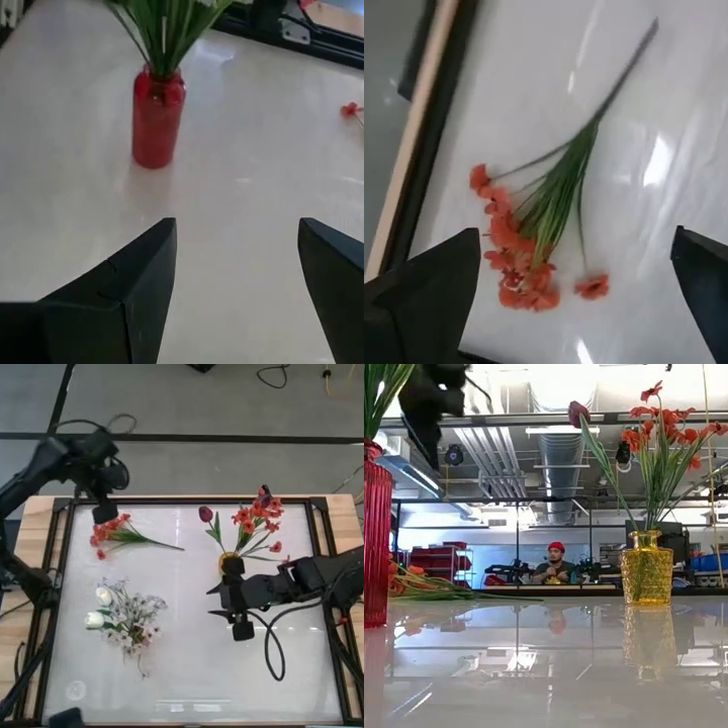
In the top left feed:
Q: Ignore everything else; how wide is the red vase @ column 158, row 115? Report lengths in cm. Tell me briefly.
A: Probably around 4.8 cm.
